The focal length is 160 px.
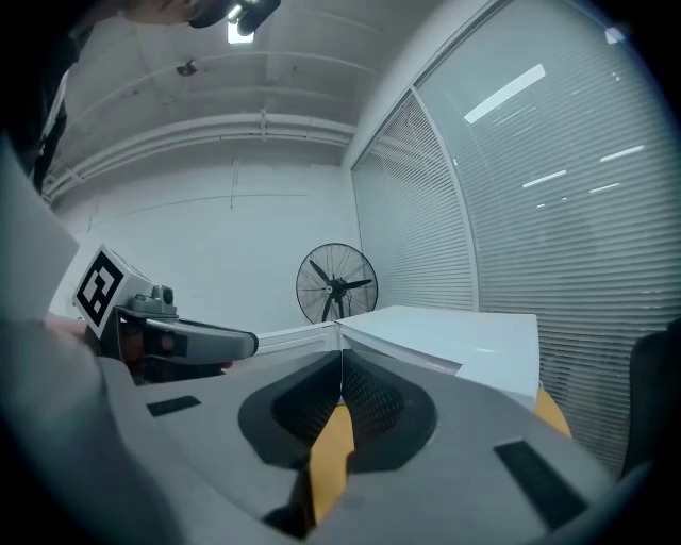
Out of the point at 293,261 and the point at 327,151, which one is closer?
the point at 293,261

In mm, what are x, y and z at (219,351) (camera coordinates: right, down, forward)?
(-111, 73, 117)

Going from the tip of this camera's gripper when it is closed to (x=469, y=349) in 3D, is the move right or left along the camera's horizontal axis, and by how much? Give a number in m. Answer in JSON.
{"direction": "right", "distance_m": 0.196}

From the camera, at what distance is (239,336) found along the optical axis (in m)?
0.13

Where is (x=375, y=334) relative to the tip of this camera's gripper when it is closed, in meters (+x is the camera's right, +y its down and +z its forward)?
(0.077, 0.079, 0.214)

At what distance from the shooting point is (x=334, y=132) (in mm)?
1528

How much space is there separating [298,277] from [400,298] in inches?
36.35

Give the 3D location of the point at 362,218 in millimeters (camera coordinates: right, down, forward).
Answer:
(213, -547, 1605)

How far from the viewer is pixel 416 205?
93.3 centimetres

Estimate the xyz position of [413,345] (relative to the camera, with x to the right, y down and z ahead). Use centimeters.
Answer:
(12.0, 12.3, 24.2)

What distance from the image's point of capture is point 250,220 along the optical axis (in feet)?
5.09

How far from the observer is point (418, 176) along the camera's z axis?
87.1cm

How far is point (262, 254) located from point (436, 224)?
156.6 cm

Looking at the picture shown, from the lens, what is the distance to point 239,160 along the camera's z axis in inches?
59.99

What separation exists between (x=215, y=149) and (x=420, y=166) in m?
2.34

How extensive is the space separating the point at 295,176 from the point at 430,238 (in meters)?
1.70

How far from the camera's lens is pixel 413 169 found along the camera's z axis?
2.962ft

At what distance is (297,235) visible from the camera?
1.70 meters

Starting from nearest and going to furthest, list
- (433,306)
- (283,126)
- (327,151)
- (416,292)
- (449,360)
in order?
(449,360), (433,306), (416,292), (283,126), (327,151)

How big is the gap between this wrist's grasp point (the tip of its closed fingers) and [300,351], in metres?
0.34

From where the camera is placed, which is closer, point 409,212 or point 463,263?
point 463,263

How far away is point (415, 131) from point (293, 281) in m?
1.66

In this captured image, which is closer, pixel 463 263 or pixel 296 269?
pixel 463 263

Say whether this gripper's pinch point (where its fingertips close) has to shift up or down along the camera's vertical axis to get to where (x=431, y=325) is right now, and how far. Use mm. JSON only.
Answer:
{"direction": "down", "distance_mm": 67}

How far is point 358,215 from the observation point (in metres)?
1.69

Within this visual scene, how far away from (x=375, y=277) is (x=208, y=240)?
172.1 centimetres

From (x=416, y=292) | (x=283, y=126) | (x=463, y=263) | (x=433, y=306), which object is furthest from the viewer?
(x=283, y=126)
